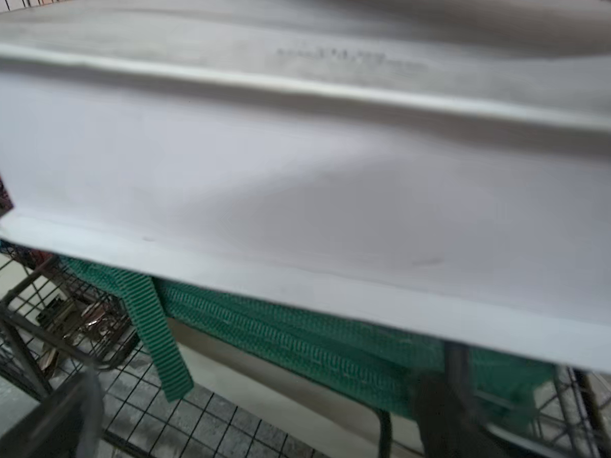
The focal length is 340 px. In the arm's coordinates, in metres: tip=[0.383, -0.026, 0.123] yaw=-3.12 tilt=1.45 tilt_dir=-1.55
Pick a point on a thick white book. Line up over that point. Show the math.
Thick white book: at (321, 185)
Going straight down, the gripper lands at: (263, 389)
Offset right in the image ≈ 0.012 m
Offset up in the image ≈ 0.006 m
Image right, in the arm's axes = (cos(yaw), sin(yaw)) = (cos(-3.12), sin(-3.12)) = (-1.000, -0.022)
Image up, in the arm's axes = (-sin(yaw), cos(yaw)) = (0.022, -1.000)
Move = offset right × image right + offset up × image up = 0.012 × (-1.000, -0.022) + 0.006 × (0.022, -1.000) = (-0.012, -0.006) m
Target = tip + move = (0.383, -0.026) + (-0.012, -0.006) = (0.371, -0.032) m
Distance to move = √((-0.012)² + (-0.006)²) = 0.013 m
Lined up to begin with (within 0.02 m)? 0.013 < 0.02, so yes
